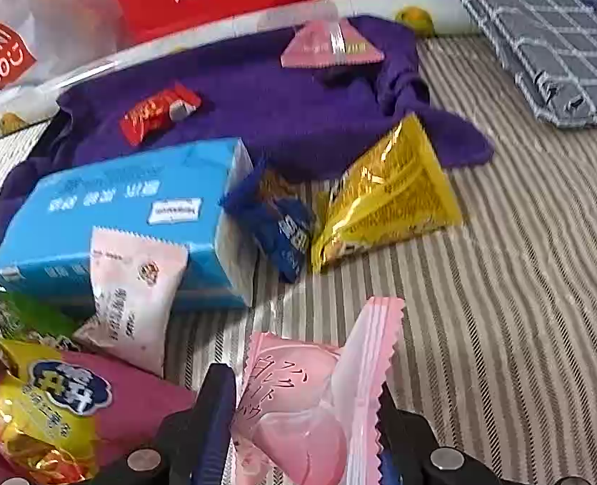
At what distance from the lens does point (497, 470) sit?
154 millimetres

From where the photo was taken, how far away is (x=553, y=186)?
0.829 ft

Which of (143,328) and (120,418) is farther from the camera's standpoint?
(143,328)

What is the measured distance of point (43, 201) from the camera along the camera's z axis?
0.794 feet

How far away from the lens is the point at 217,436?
0.090 meters

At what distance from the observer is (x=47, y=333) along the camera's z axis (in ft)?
0.661

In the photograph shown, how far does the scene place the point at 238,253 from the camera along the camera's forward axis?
0.723ft

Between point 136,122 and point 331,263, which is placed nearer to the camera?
point 331,263

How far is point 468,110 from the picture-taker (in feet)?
1.066

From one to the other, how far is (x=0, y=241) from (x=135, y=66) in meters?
0.233

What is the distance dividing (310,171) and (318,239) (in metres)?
0.063

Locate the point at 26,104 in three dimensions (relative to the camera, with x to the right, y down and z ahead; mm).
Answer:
(-335, -176, 451)

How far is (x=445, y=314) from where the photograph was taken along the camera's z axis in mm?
209

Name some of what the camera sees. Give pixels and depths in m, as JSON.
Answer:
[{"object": "purple towel", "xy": [258, 103], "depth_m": 0.371}, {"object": "yellow bag", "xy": [383, 196], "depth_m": 0.222}, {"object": "red sweet", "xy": [157, 111], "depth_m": 0.360}, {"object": "pale pink packet", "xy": [132, 297], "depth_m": 0.194}, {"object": "blue tissue pack", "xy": [130, 212], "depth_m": 0.214}, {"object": "green bag", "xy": [29, 315], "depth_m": 0.200}]

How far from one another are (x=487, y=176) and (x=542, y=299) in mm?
98

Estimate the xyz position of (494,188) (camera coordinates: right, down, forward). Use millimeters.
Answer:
(126, -36, 261)

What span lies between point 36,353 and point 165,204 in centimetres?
9.7

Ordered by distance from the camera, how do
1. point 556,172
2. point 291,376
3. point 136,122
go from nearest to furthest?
1. point 291,376
2. point 556,172
3. point 136,122
